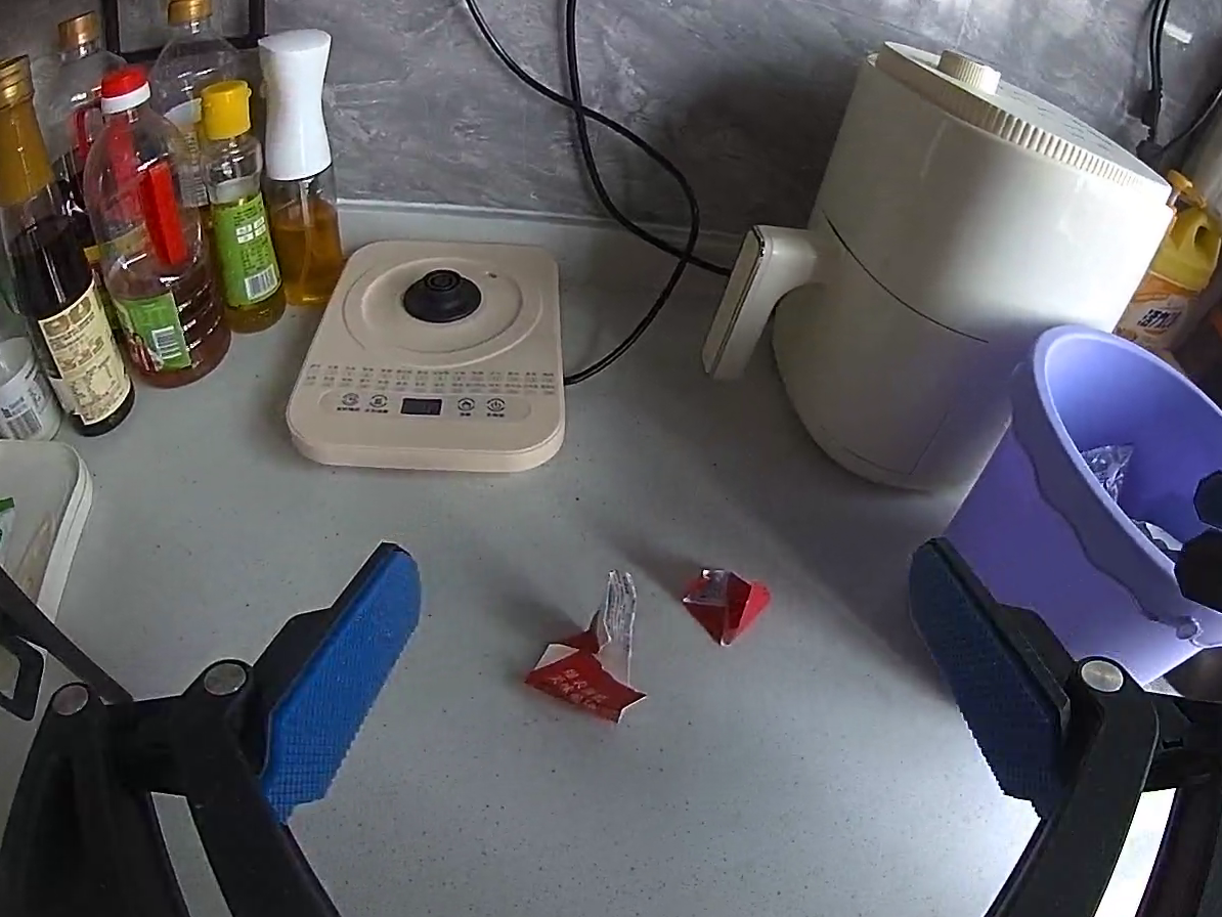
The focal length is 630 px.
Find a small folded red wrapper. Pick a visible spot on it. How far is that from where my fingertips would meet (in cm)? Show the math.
Where the fingertips would meet: pixel (658, 538), depth: about 13.1 cm
Small folded red wrapper: pixel (726, 604), depth: about 31.4 cm
Ahead = object depth - fingertip depth = 31.4 - 13.1 = 18.3 cm
Right of the fingertips: about 3.5 cm
Down from the fingertips: about 8.6 cm
Distance = sqrt(ahead^2 + right^2 + down^2) = sqrt(18.3^2 + 3.5^2 + 8.6^2) = 20.5 cm
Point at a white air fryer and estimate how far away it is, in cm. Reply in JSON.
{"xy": [969, 269], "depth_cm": 29.5}
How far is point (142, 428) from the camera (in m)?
0.313
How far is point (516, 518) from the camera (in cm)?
33.8
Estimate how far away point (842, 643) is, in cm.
31.0
